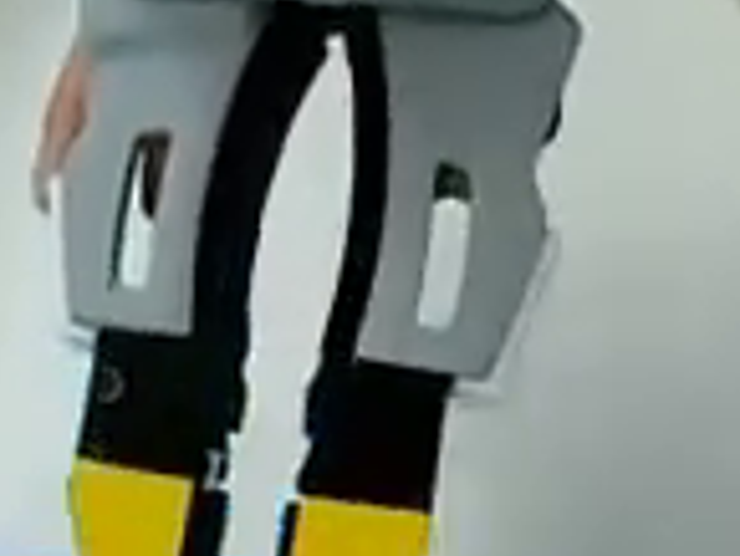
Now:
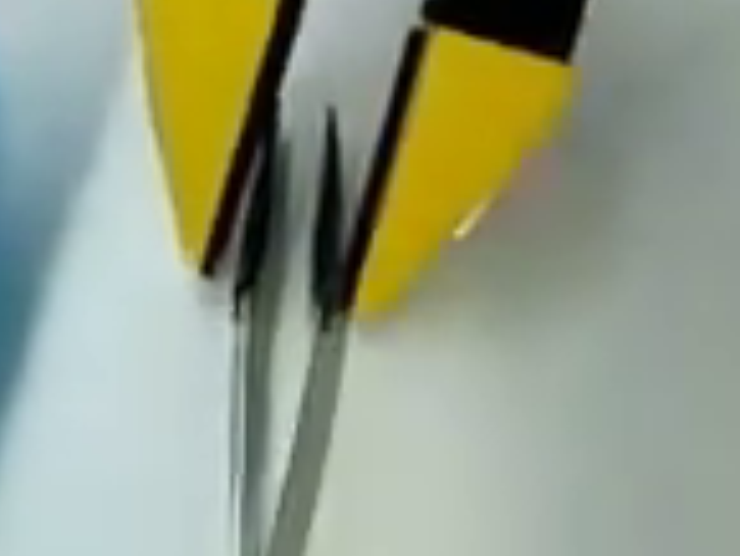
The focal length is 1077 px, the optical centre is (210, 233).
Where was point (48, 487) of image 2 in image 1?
out of view
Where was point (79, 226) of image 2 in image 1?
out of view
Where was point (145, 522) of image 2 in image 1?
out of view
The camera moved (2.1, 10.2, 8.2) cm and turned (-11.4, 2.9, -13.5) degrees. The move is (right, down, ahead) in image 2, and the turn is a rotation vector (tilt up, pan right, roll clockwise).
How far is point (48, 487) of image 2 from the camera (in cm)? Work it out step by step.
Same point in image 1: out of view, so can't triangulate
Depth ≈ 14.8 cm
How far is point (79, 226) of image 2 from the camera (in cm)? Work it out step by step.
Same point in image 1: out of view, so can't triangulate
Depth ≈ 17.9 cm
